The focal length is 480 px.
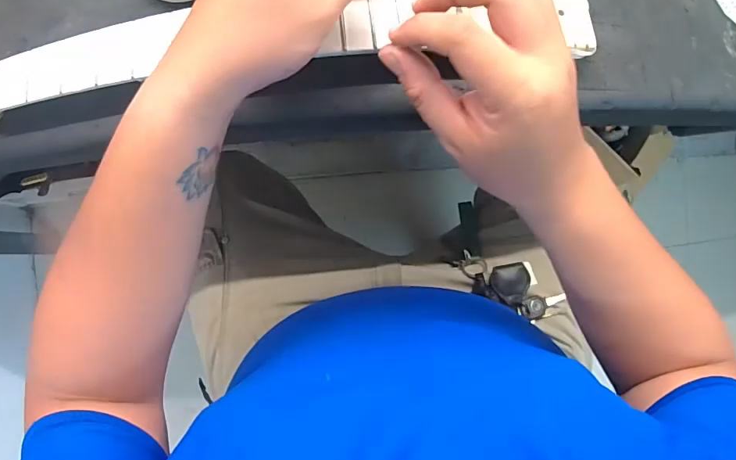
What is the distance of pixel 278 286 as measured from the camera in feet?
1.746

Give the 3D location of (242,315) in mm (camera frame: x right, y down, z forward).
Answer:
(-144, 99, 537)

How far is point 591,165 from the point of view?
0.279m

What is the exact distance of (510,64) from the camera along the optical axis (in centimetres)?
20.9

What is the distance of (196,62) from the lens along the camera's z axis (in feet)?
0.671

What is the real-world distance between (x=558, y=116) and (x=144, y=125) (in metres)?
0.210

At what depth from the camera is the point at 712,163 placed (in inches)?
45.18

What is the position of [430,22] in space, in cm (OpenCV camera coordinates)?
(3.0, -10.1, 21.7)

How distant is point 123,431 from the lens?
25.5 centimetres

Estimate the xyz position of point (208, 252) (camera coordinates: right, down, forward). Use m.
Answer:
(-0.192, 0.028, 0.554)

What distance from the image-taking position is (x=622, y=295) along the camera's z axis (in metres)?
0.291

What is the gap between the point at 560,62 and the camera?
219mm

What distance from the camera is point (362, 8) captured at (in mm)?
307
